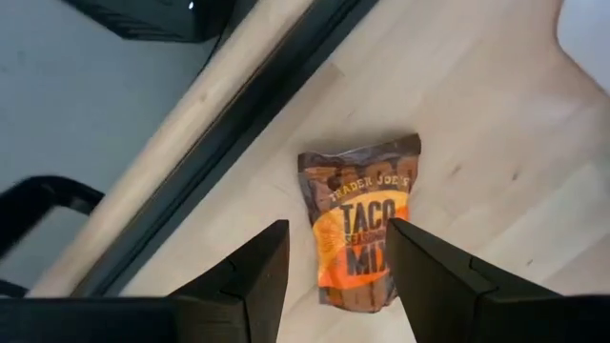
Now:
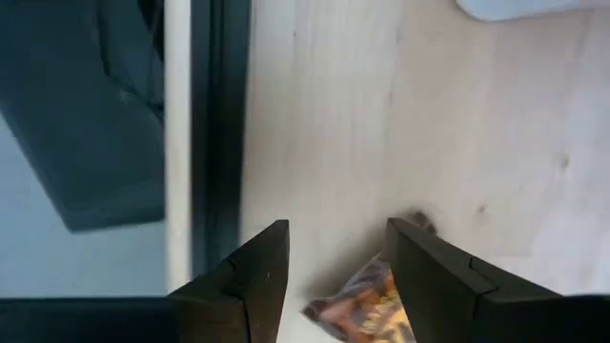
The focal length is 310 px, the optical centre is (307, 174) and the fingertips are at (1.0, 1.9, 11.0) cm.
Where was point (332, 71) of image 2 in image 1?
out of view
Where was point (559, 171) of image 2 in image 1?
[509, 181]
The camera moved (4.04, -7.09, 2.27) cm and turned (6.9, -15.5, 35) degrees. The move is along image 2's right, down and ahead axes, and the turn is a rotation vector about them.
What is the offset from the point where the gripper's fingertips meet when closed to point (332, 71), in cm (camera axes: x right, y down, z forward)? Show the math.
In image 1: out of view, so can't triangulate
Depth by eye ~ 13.3 cm
Right of the camera = (x - centre x) * depth / focal length = (332 - 307) * 13.3 / 310 = 1.1 cm
Down from the camera = (y - centre y) * depth / focal length = (71 - 174) * 13.3 / 310 = -4.4 cm
From the fingertips = (right, down, depth) - fingertips = (1.1, -4.4, 13.3) - (1.0, 1.9, 11.0) = (0.1, -6.3, 2.3) cm
Between the fingers? no
